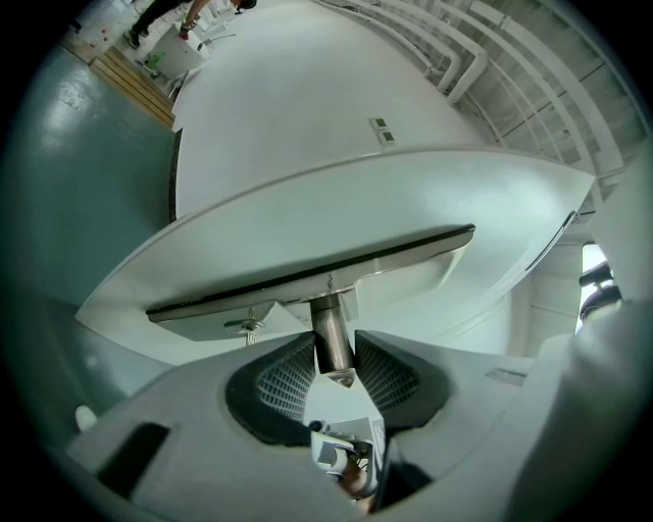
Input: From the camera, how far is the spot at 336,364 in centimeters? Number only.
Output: 11.8
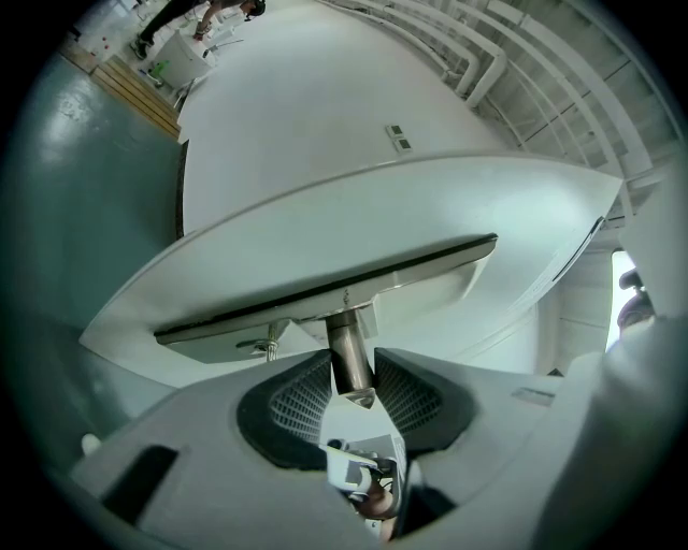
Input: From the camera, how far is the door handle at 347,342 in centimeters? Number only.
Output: 11.4
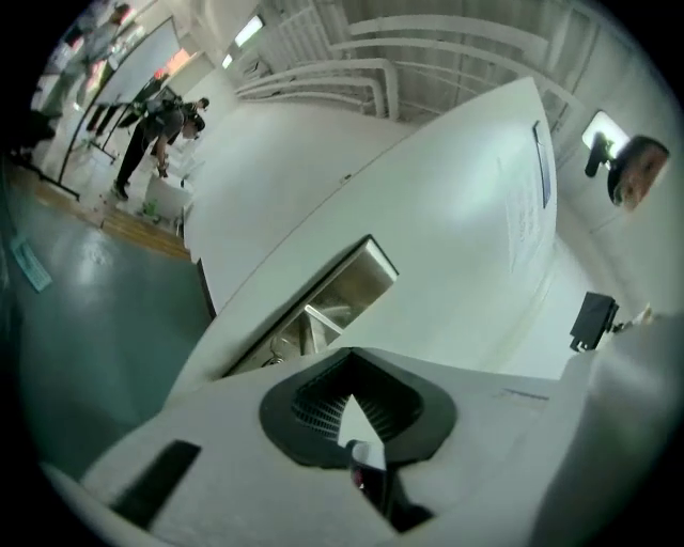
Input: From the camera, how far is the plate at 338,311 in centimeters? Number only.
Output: 17.6
